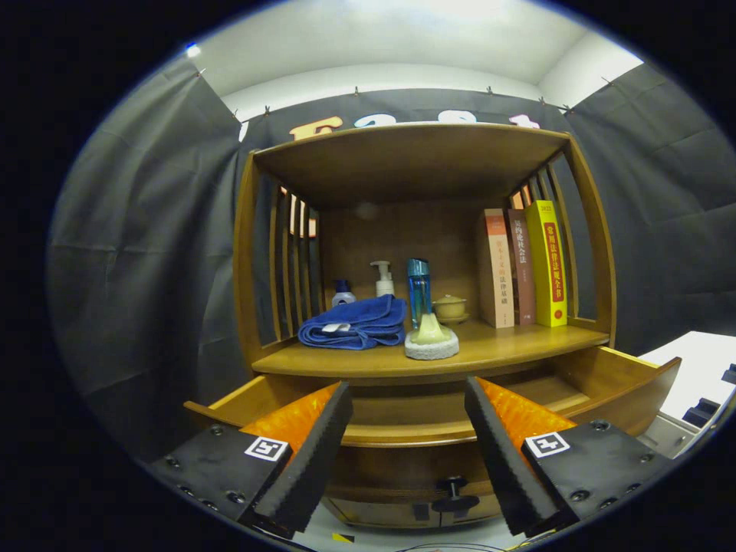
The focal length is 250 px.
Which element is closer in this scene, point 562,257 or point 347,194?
point 562,257

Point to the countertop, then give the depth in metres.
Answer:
[520,341], 0.333 metres

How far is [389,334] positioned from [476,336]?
160 millimetres

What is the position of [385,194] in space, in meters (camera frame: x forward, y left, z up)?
(0.630, -0.040, 0.247)

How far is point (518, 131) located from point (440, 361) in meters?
0.452

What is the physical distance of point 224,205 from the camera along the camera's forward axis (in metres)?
1.062

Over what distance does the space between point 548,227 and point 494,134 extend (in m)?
0.230

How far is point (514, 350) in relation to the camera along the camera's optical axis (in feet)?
0.968

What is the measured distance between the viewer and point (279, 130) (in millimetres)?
1173

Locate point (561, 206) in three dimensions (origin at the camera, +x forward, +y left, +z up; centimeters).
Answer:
(36.7, -37.1, 16.5)

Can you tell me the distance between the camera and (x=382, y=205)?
2.318 ft

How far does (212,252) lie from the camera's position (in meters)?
0.987

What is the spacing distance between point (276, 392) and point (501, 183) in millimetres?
714

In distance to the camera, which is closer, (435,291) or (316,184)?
(316,184)

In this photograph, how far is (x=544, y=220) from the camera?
0.392 metres

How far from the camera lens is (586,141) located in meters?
0.861

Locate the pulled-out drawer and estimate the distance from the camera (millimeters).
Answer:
(601, 383), 217 millimeters

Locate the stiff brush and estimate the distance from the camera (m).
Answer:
(431, 337), 0.331 m

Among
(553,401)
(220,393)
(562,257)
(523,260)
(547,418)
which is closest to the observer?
(547,418)

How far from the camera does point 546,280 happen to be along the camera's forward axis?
395 millimetres
